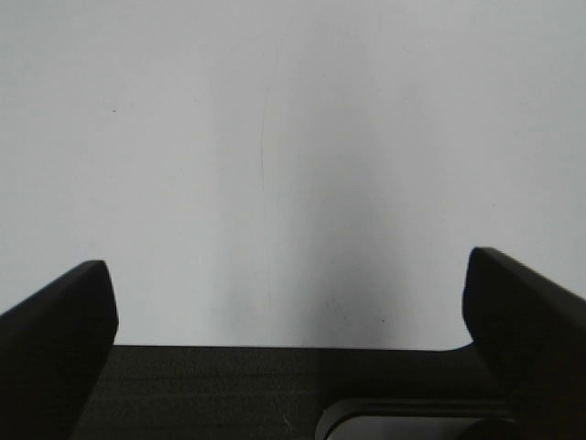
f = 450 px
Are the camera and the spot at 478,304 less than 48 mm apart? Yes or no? no
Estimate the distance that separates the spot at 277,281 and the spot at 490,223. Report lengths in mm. Around 165 mm, point to point.
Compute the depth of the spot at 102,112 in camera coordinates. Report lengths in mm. I'd say 349 mm.
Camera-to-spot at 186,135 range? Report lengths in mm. It's 348 mm away.
